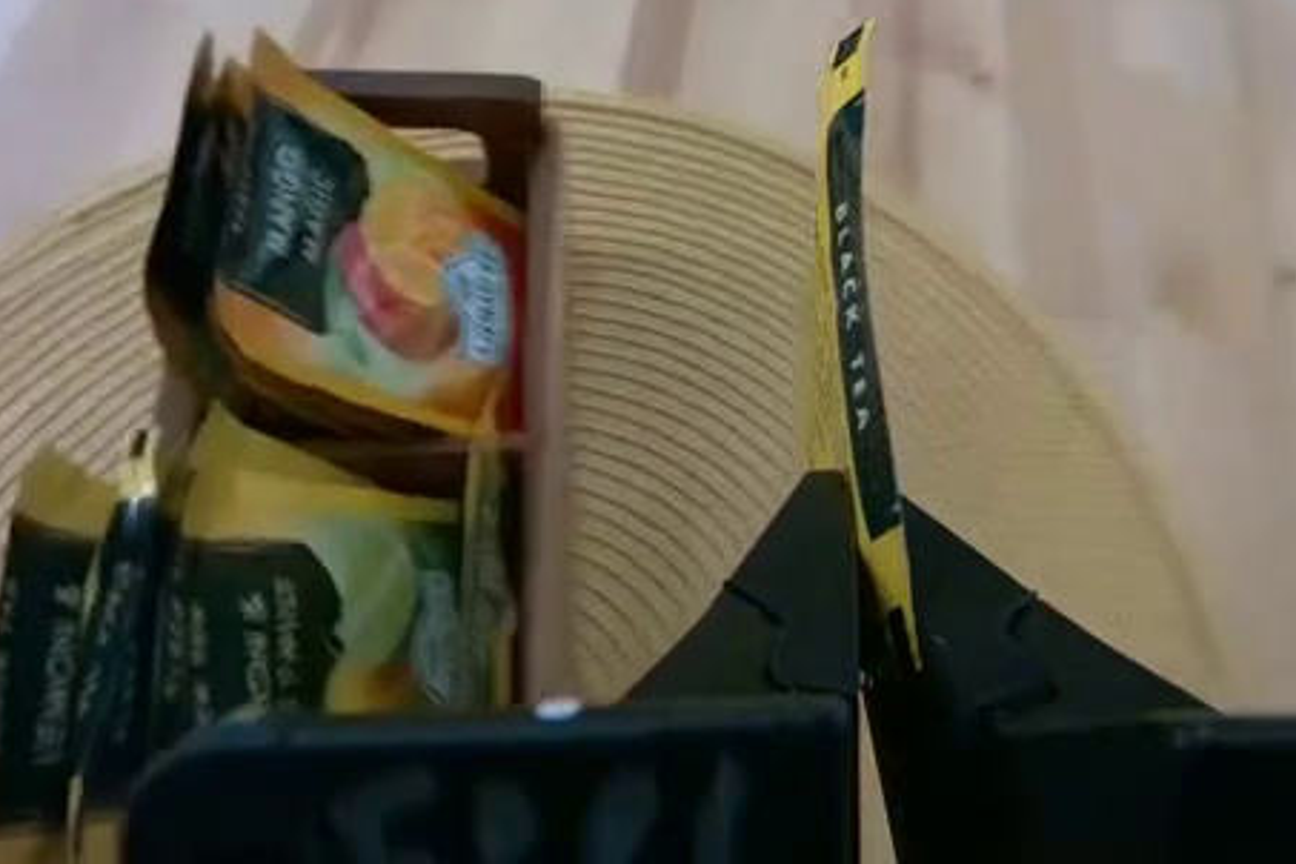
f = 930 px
Should the operator aim the camera further right or left to frame the yellow tea sachet at <364, 296> in the middle? -> left
Say someone nudges the yellow tea sachet at <364, 296> straight away from the middle of the picture. Would it slide right or left? -> left
